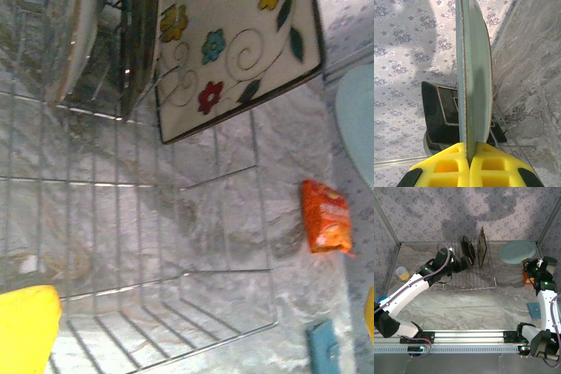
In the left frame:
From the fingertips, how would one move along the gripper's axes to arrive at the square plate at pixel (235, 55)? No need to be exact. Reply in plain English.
2 cm to the right, 6 cm up and 27 cm forward in the hand's frame.

